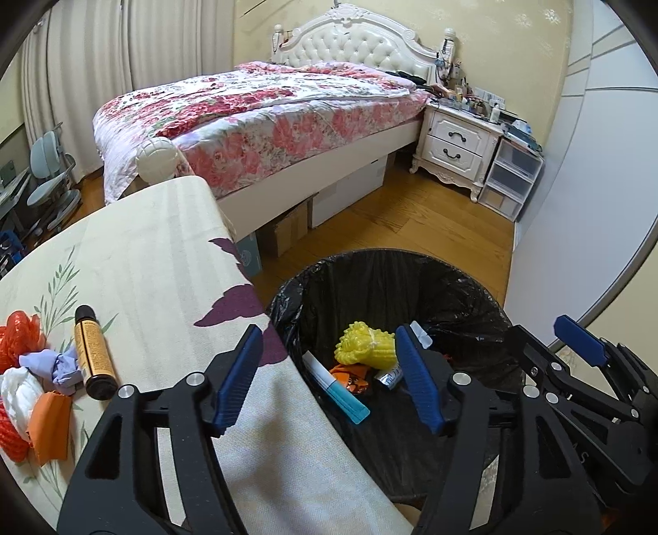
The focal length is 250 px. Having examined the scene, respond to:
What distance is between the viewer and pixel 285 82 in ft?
2.83

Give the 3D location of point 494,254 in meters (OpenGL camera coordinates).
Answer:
(0.896, 0.060, -1.175)

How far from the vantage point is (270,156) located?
66.9cm

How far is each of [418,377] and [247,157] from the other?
0.66 meters

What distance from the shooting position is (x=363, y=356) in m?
0.26

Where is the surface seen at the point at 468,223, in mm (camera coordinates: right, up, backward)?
(827, 256, -1347)

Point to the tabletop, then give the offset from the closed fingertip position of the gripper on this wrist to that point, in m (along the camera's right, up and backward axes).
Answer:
[136,264], offset (-0.163, 0.036, -0.038)

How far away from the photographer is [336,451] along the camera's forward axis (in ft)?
0.34

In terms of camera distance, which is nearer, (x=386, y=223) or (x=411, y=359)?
(x=411, y=359)

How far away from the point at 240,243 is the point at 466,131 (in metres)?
1.47

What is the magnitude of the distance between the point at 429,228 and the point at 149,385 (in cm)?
134.8

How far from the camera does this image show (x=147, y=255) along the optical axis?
175 mm

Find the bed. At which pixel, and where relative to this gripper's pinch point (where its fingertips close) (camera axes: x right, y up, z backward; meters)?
[263, 107], offset (-0.189, 0.486, -0.475)

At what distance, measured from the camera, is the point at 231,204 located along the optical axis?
0.66 metres

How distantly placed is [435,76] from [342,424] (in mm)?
2151

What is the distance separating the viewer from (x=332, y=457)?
0.10 meters

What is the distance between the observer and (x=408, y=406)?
0.792 feet

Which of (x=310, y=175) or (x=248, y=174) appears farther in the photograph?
(x=310, y=175)

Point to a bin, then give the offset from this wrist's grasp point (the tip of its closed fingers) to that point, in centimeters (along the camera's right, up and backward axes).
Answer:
(411, 288), offset (10.3, 0.6, -17.7)

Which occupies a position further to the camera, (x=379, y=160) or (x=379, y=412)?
(x=379, y=160)
